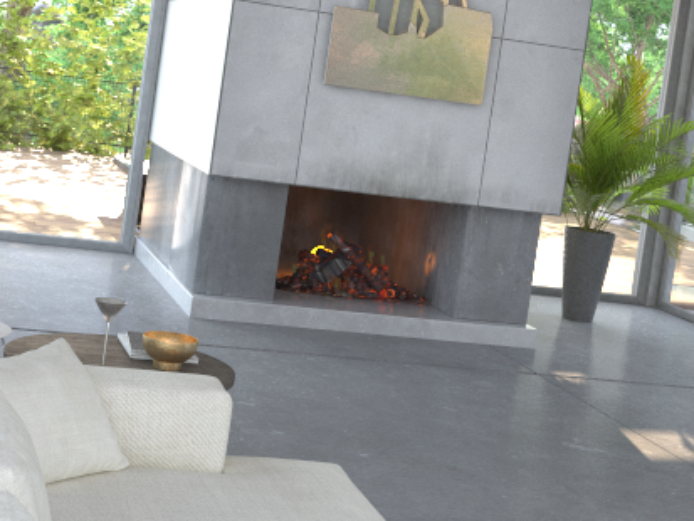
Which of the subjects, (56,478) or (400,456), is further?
(400,456)

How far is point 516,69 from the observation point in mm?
8293

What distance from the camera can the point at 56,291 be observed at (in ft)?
26.8

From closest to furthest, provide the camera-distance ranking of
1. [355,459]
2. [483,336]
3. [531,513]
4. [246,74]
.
[531,513] < [355,459] < [246,74] < [483,336]

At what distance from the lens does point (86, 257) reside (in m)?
9.50

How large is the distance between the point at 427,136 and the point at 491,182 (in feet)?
1.51

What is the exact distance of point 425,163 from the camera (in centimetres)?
823

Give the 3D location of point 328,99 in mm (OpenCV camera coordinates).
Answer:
(-99, -867, 8015)

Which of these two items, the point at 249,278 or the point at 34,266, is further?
the point at 34,266

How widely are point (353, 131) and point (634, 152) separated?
213 centimetres

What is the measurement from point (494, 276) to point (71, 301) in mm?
2405

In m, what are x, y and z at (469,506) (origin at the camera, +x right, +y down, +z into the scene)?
(0.42, 0.84, 5.27)

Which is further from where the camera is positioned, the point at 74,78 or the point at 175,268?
the point at 74,78

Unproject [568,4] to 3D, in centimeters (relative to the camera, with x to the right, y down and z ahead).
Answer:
(124, -144, 831)

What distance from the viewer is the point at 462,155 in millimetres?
8283

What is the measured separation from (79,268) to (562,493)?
169 inches

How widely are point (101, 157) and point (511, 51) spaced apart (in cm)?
305

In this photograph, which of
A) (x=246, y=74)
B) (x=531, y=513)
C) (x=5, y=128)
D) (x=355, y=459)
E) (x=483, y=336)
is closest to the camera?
(x=531, y=513)

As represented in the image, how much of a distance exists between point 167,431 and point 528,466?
2.20m

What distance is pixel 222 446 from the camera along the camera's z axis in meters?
4.20

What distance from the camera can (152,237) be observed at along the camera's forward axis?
9520mm

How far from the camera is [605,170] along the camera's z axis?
9699 millimetres

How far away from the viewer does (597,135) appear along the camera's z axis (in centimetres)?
976
